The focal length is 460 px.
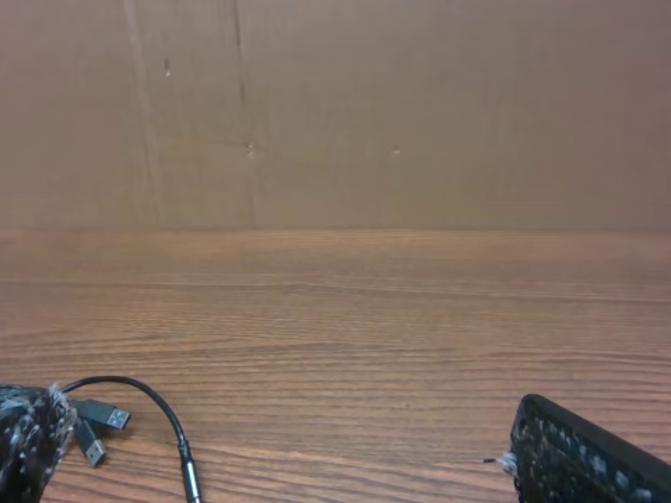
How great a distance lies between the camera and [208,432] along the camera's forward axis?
319 mm

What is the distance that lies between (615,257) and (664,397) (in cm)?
23.3

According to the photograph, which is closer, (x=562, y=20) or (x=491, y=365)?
(x=491, y=365)

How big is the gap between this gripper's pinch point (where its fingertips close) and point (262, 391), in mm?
276

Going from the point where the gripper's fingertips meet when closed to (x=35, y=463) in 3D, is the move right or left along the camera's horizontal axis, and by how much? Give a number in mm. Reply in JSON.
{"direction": "left", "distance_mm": 45}

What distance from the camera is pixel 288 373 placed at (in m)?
0.375

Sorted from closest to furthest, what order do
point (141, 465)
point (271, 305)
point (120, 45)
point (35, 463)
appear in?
point (35, 463) → point (141, 465) → point (271, 305) → point (120, 45)

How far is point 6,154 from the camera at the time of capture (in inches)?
24.79

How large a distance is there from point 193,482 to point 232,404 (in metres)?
0.072

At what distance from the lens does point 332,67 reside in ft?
1.815

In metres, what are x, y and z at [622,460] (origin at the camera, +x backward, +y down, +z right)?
(-0.070, 0.030, 0.042)

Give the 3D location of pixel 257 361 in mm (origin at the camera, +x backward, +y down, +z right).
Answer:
(-390, 95, -68)

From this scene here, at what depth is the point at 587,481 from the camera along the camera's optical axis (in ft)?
0.249

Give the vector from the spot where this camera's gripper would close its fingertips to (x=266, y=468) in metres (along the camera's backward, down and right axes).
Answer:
(-0.199, 0.108, -0.037)

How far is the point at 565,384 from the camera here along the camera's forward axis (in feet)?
1.187

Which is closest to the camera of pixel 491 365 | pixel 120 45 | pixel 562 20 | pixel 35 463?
pixel 35 463

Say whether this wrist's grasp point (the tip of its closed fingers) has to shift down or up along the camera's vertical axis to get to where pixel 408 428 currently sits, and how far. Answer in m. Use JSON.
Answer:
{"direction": "down", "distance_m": 0.090}

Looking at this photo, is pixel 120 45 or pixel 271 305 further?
pixel 120 45

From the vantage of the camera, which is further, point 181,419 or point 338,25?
point 338,25

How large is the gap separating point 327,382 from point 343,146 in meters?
0.333

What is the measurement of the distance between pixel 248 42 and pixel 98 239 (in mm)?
348

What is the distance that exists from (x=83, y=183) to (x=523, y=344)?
0.613m

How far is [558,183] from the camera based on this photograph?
596 mm

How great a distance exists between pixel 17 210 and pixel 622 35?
84.3 cm

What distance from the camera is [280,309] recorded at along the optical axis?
45.9 centimetres

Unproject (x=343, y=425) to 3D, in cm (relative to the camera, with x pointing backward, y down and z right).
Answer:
(-32.6, 12.4, 0.5)

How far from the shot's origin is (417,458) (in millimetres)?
301
